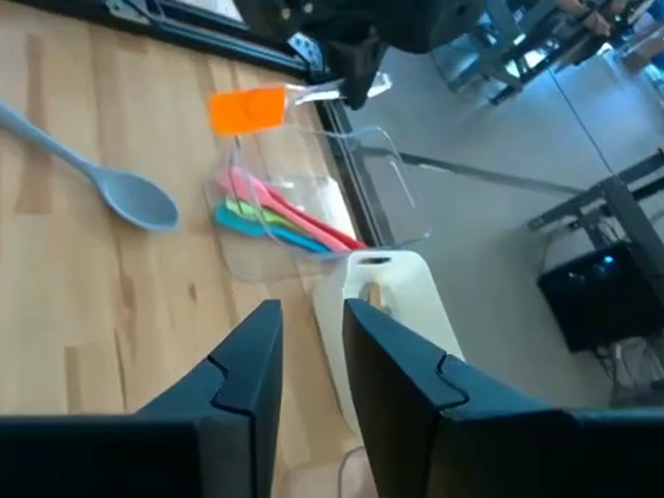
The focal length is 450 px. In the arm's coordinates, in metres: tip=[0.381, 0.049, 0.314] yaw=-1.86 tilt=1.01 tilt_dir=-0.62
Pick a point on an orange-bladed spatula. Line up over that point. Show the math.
Orange-bladed spatula: at (249, 108)
Where the gripper would land: (100, 468)
Error right in the image ≈ 0.022 m
Error up in the image ≈ 0.204 m
Image right, in the arm's axes = (cos(yaw), sin(yaw)) = (cos(-1.86), sin(-1.86)) = (-0.285, -0.958)
Image up, in the arm's axes = (-sin(yaw), cos(yaw)) = (0.958, -0.285)
Move = error right × image right + error up × image up = 0.022 × (-0.285, -0.958) + 0.204 × (0.958, -0.285) = (0.189, -0.079) m
Target = tip + move = (0.381, 0.049) + (0.189, -0.079) = (0.570, -0.030) m
Distance to move = √(0.189² + (-0.079)²) = 0.205 m
Lined up already (within 0.02 m)? 0.205 ≥ 0.02, so no
